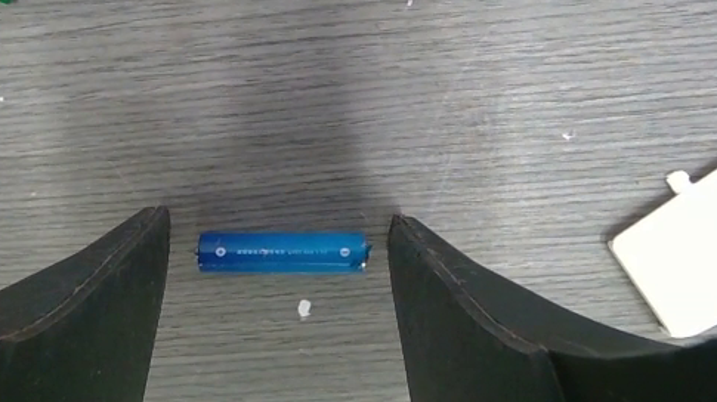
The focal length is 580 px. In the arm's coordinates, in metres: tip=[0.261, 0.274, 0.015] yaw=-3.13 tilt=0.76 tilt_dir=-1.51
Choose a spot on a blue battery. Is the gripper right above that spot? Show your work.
Blue battery: pixel (283, 250)
Going straight down, the gripper lands at: (276, 228)
Gap right in the picture ≈ 0.002 m
Gap up in the picture ≈ -0.004 m
Picture right, in the arm's axes = (cos(yaw), sin(yaw)) = (cos(-3.13), sin(-3.13)) = (-1.000, -0.012)
Picture up, in the arm's axes = (-sin(yaw), cos(yaw)) = (0.012, -1.000)
Move = gap right * picture right + gap up * picture up = 0.002 * (-1.000, -0.012) + (-0.004) * (0.012, -1.000) = (-0.002, 0.004) m
Goal = tip + move = (0.261, 0.274) + (-0.002, 0.004) = (0.259, 0.278) m
Length of the move = sqrt((-0.002)^2 + 0.004^2) = 0.004 m
Lined up (within 0.02 m)? 0.004 < 0.02, so yes
